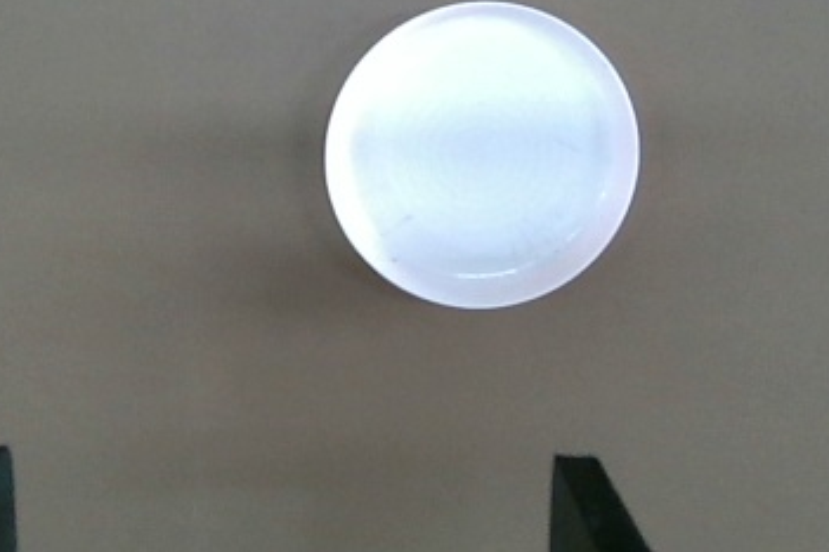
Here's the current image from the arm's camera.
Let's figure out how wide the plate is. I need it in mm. I'd put it at 186mm.
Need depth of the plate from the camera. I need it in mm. About 555mm.
